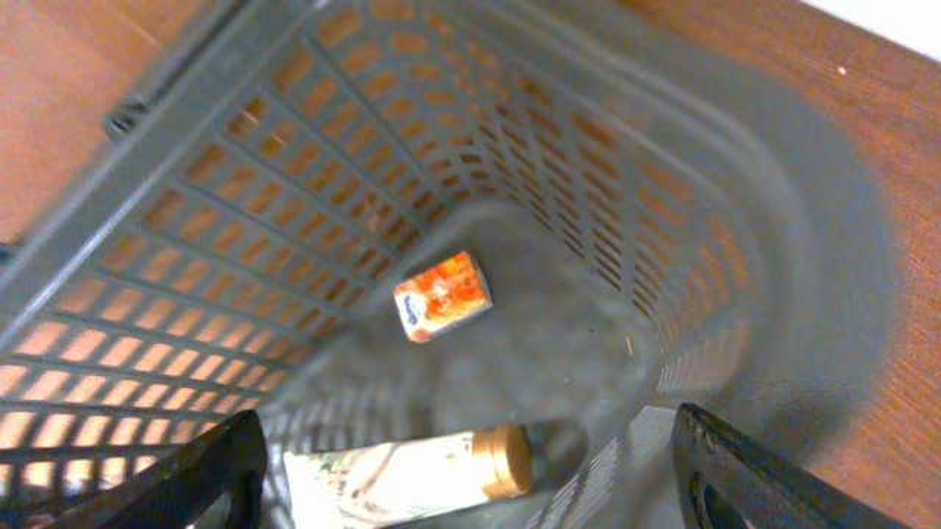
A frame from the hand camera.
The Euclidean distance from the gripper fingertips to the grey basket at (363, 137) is 26.6 centimetres.
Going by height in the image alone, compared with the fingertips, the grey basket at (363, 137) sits higher.
